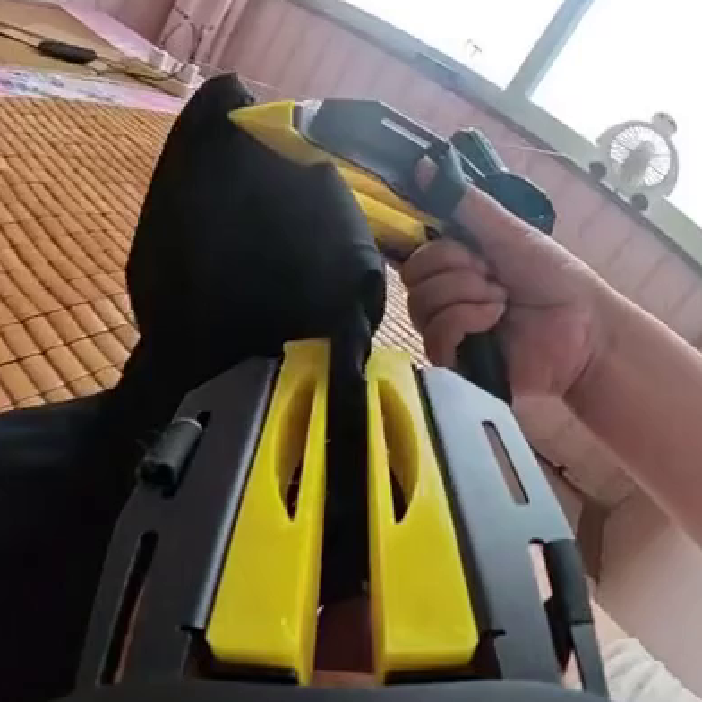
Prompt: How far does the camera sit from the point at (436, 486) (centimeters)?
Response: About 8.5 centimeters.

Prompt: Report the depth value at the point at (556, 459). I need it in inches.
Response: About 74.5 inches.

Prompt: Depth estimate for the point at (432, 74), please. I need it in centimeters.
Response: About 173.1 centimeters.

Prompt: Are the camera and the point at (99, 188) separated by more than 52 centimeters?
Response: Yes.

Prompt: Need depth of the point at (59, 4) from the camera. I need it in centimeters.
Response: About 146.9 centimeters.

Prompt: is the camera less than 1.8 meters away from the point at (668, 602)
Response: Yes.

